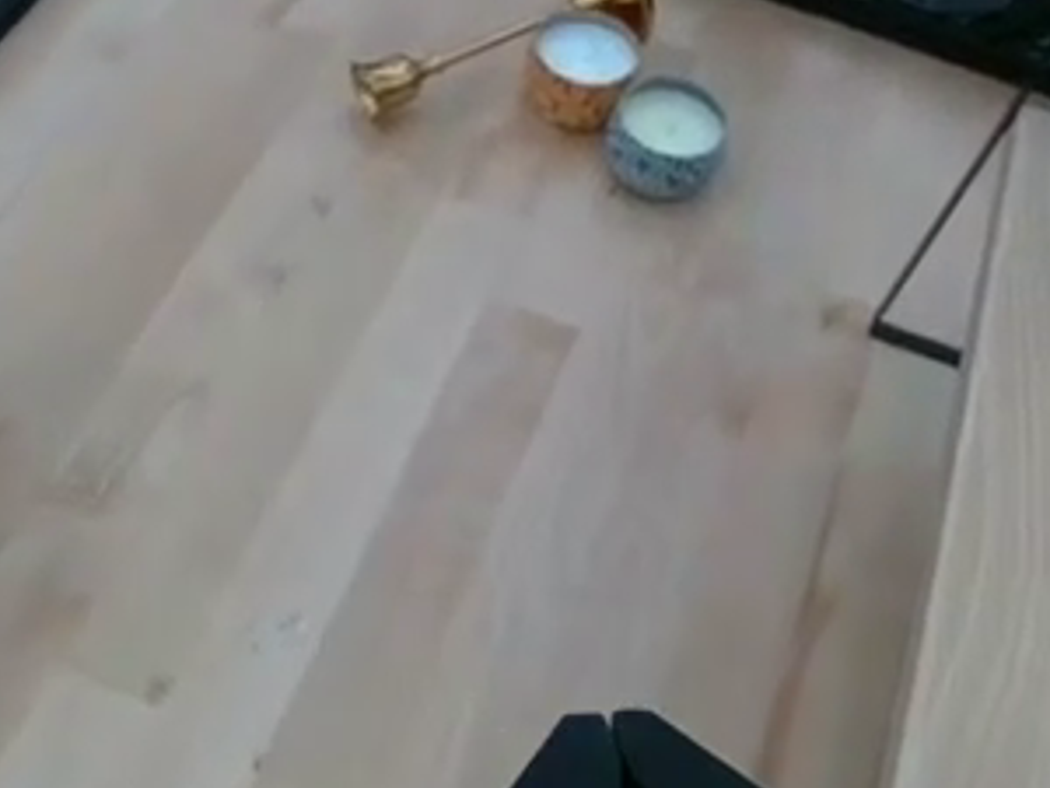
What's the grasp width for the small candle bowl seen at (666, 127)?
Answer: approximately 0.062 m
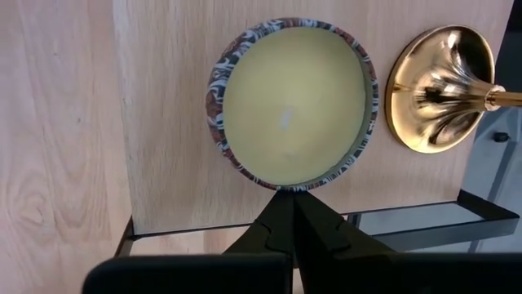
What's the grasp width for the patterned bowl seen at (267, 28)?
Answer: approximately 0.061 m
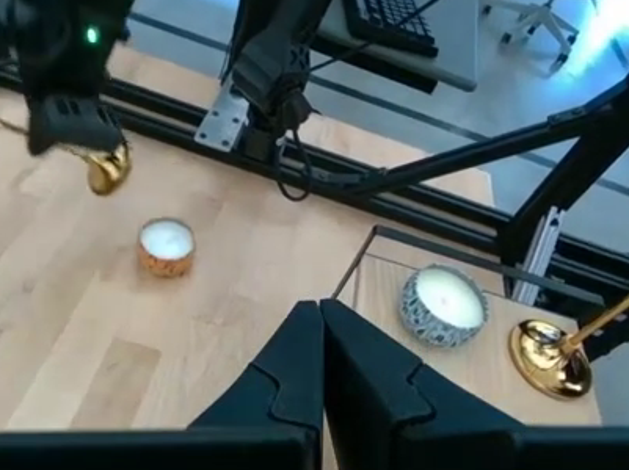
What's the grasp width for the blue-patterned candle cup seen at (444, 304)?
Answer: approximately 0.059 m
